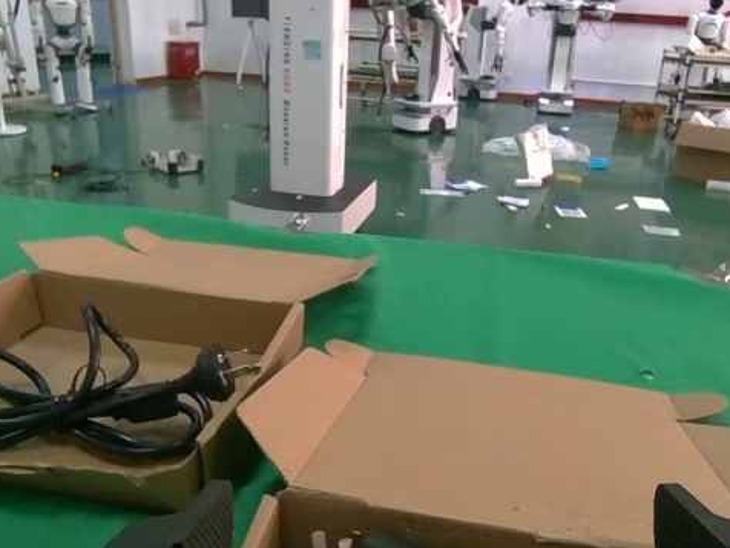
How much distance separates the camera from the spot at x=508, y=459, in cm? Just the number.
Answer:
35.0
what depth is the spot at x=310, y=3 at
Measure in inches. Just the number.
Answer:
93.2
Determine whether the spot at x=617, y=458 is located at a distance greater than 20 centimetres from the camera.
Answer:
Yes.
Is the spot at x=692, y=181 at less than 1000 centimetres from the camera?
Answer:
Yes.
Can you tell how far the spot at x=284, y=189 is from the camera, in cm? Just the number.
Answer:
268.5
